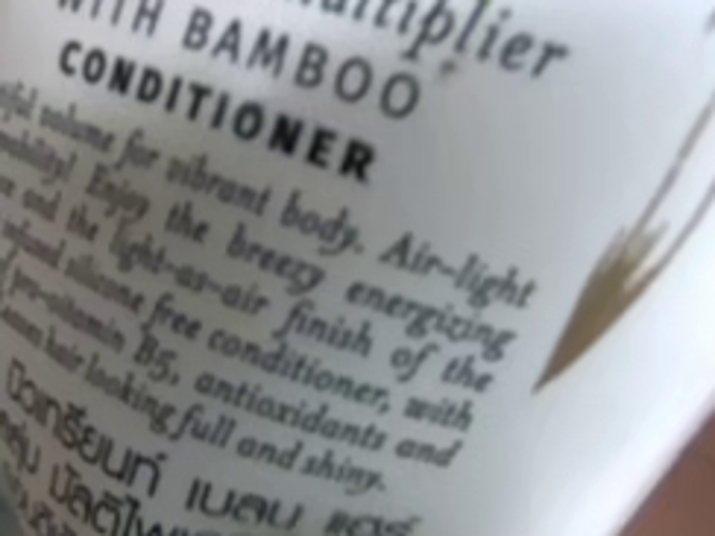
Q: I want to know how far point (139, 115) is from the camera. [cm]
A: 5.1
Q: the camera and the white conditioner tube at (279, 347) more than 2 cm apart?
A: yes
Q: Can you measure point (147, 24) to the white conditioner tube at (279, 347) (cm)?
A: 1.8
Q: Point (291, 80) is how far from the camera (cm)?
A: 4.9
